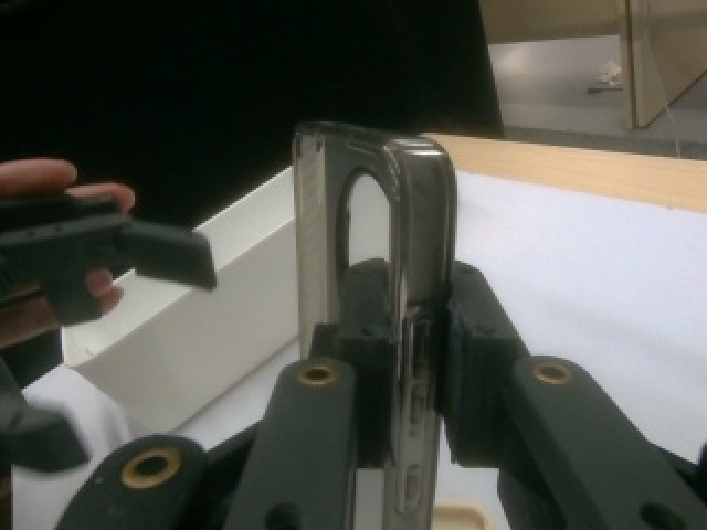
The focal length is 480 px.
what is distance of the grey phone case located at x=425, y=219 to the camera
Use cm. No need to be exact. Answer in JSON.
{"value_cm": 8}
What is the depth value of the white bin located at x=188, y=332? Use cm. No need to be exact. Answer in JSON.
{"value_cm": 34}
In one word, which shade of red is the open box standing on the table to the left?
White
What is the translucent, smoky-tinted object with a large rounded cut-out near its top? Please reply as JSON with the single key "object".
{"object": "phone case"}
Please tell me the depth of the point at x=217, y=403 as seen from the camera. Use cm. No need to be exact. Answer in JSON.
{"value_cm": 37}
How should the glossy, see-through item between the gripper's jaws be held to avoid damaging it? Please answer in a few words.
Gently, without squeezing too hard
